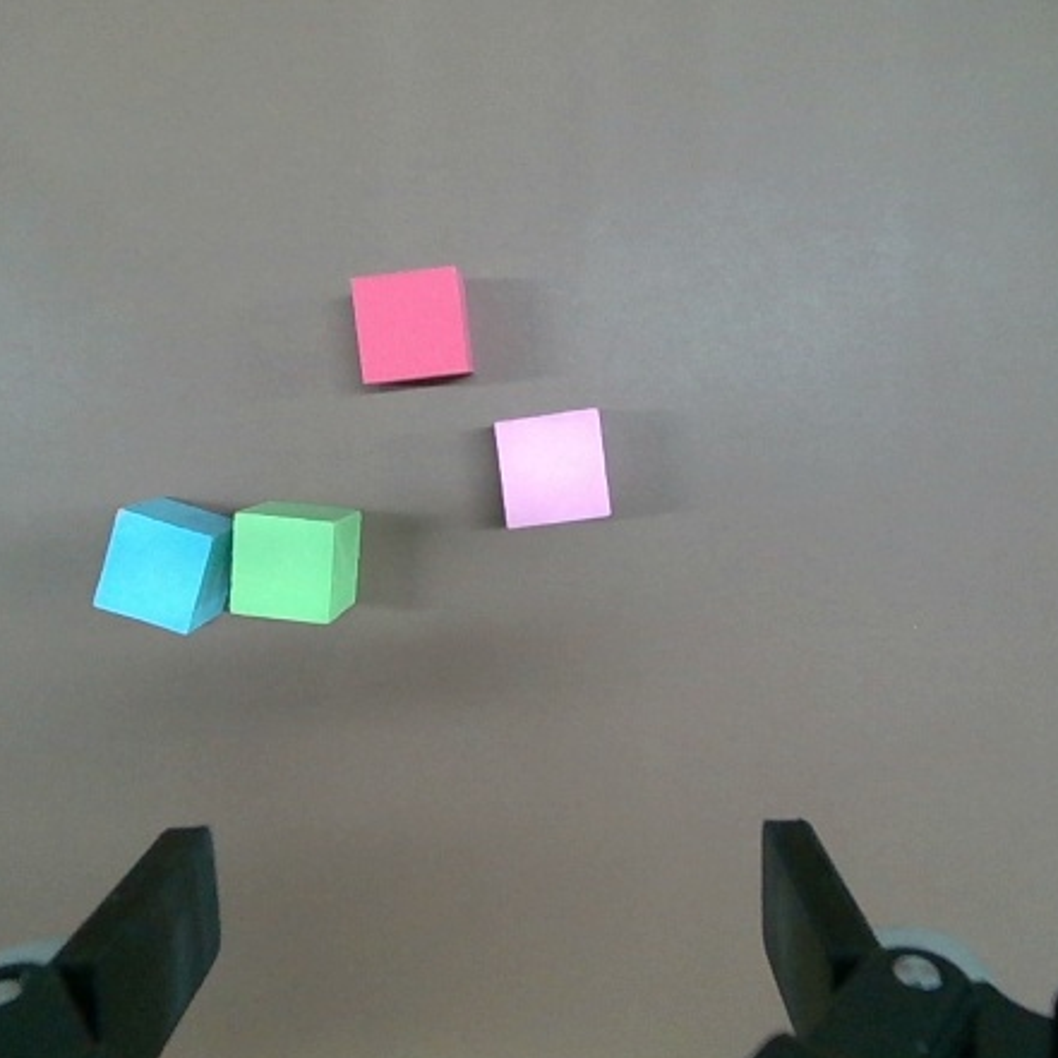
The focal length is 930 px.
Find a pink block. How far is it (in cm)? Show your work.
Position in the image: (411, 313)
Opposite edges: (406, 271), (418, 380)
Size in pixels = √((418 - 406)² + (380 - 271)²) = 110 px
Real size ≈ 6.2 cm
Distance from the camera = focal length × real size / size in pixels = 930 × 6.2 / 110 = 52.4 cm
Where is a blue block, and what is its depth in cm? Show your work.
Position in the image: (166, 572)
Opposite edges: (110, 547), (230, 581)
Size in pixels = √((230 - 110)² + (581 - 547)²) = 125 px
Real size ≈ 7.0 cm
Distance from the camera = focal length × real size / size in pixels = 930 × 7.0 / 125 = 52.1 cm
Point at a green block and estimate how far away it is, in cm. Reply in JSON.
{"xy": [293, 548], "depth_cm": 53.0}
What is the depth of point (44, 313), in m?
0.580
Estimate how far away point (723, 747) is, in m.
0.601
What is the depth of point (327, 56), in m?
0.560
